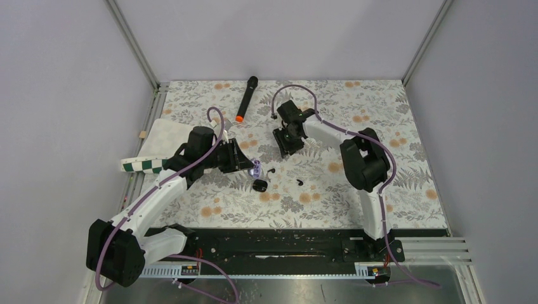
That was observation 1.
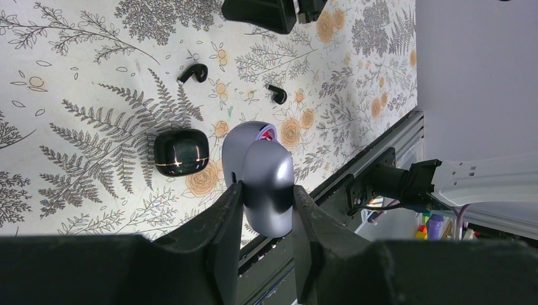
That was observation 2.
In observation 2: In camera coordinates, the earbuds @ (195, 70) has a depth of 269mm.
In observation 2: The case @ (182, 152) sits 252mm from the camera.
